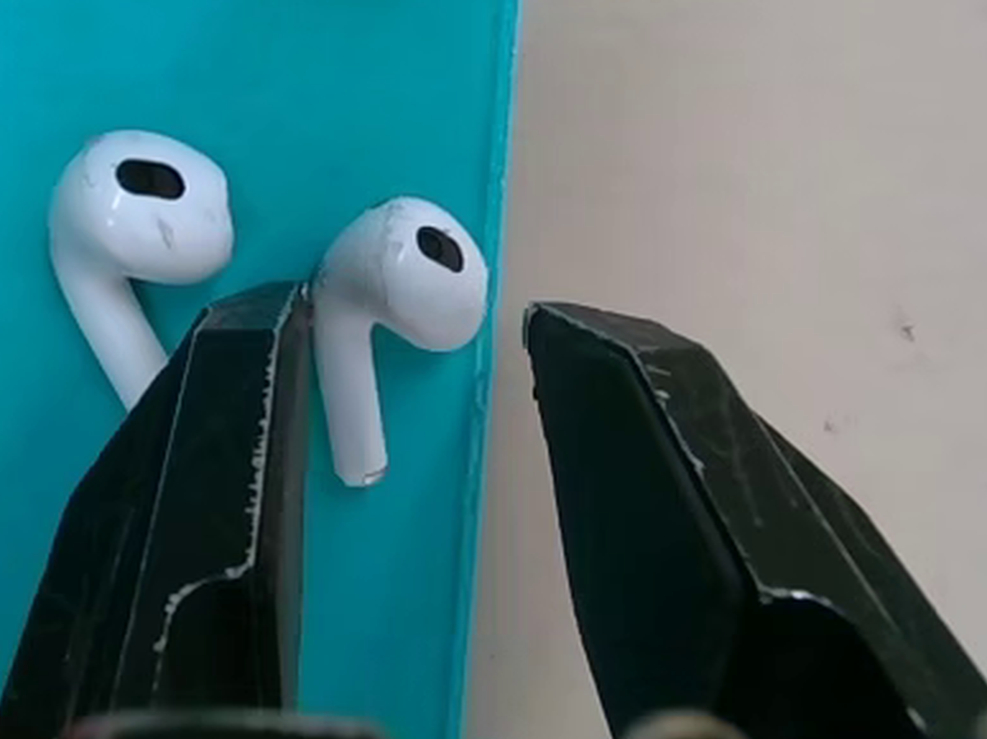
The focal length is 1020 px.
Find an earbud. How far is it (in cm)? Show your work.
Location: (141, 202)
Endpoints: (79, 324), (188, 145)
Span in the image = sqrt((188 - 79)^2 + (324 - 145)^2) = 210 px
Actual span ≈ 2.2 cm
Distance = focal length * actual span / span in the image = 1020 * 2.2 / 210 = 10.7 cm
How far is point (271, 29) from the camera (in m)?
0.121
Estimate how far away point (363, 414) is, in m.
0.123
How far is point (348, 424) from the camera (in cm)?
12.3
